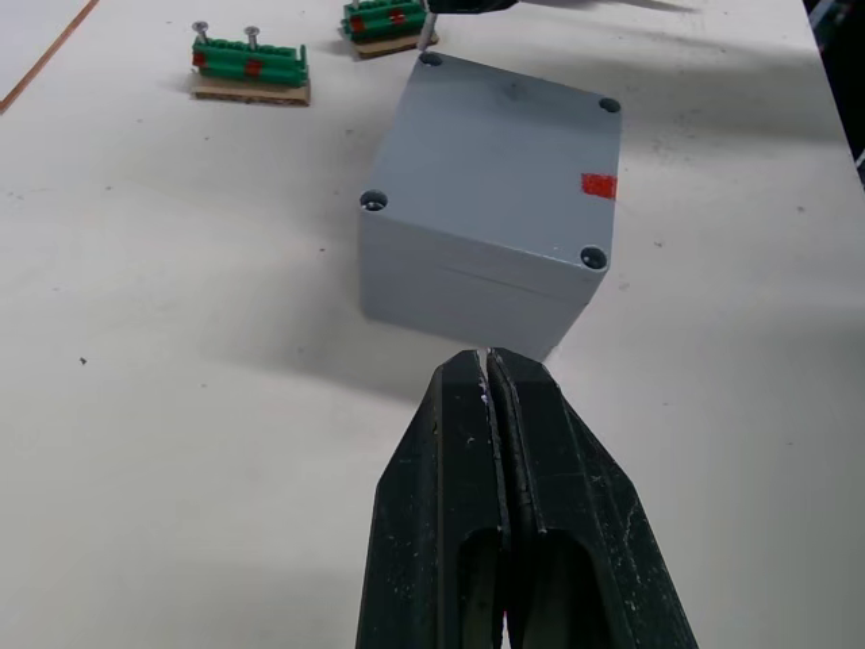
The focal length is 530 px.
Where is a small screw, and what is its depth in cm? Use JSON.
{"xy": [253, 43], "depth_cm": 22.7}
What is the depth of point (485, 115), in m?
0.166
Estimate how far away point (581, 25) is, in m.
0.293
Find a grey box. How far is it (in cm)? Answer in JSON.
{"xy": [488, 203], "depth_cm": 14.8}
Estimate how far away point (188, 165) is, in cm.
21.2
